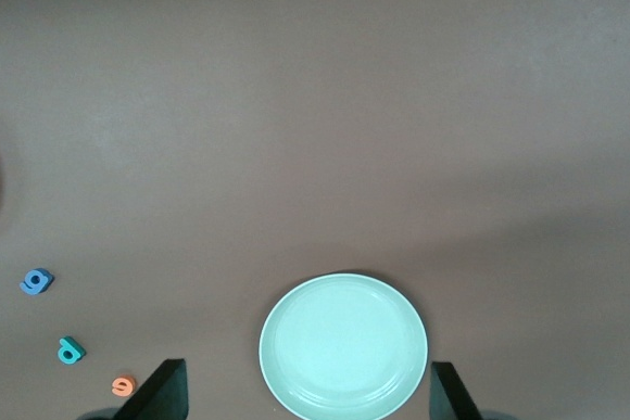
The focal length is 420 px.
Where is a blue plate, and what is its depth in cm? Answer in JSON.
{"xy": [343, 347], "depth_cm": 51.6}
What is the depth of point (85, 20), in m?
0.445
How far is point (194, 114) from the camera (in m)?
0.464
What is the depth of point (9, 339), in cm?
51.5
